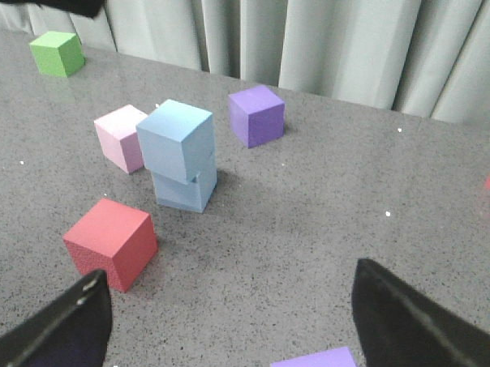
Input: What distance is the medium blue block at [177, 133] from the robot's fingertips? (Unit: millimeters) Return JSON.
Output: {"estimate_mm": 307}
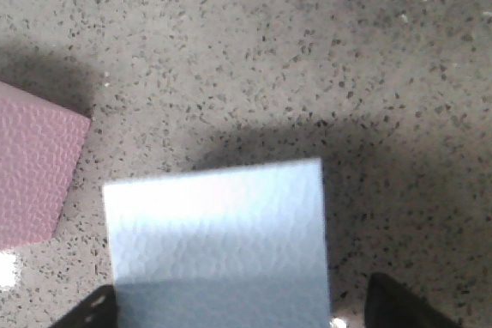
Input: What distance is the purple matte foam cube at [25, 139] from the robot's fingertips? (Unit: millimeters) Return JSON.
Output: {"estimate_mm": 105}
